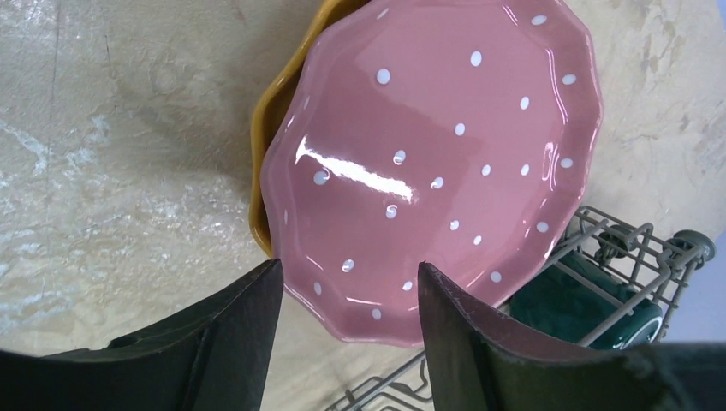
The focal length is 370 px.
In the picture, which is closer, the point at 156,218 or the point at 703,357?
the point at 703,357

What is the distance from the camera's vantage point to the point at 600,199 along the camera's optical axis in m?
0.356

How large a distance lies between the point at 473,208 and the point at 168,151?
0.158 m

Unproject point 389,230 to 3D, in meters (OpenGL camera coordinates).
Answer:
(0.011, -0.012, -0.194)

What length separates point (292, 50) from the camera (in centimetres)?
15.9

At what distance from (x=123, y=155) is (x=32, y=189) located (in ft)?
0.108

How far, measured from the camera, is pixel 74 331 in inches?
6.64

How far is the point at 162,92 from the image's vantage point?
0.469ft

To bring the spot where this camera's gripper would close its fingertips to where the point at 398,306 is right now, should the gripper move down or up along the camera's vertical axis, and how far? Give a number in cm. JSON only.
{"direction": "down", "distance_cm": 3.4}

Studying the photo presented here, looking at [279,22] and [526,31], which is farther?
[526,31]

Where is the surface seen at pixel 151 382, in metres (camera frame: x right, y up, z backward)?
(-0.034, -0.027, -0.057)

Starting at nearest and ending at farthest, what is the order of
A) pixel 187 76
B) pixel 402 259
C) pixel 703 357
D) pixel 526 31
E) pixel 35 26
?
pixel 703 357 < pixel 35 26 < pixel 187 76 < pixel 526 31 < pixel 402 259

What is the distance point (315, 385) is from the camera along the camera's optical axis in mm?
273

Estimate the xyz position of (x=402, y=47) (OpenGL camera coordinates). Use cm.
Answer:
(1.5, 6.7, -15.4)

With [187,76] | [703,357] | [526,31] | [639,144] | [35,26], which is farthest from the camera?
[639,144]

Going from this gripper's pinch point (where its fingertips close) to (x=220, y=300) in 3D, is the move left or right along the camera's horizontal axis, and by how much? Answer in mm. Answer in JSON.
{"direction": "left", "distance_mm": 32}

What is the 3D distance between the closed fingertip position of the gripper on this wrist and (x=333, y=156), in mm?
50

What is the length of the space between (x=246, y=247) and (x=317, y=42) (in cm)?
11.0

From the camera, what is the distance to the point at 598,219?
36.0 cm

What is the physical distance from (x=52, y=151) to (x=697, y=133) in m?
0.541

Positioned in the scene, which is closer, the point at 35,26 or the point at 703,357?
the point at 703,357

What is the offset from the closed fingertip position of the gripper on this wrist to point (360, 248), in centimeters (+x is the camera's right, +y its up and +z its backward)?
(0.4, 0.3, -4.2)

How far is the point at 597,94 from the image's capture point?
188 millimetres

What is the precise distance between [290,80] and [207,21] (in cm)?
3.8

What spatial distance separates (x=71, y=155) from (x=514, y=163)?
209 millimetres

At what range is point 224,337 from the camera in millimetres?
86

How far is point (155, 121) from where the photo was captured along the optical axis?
146 mm
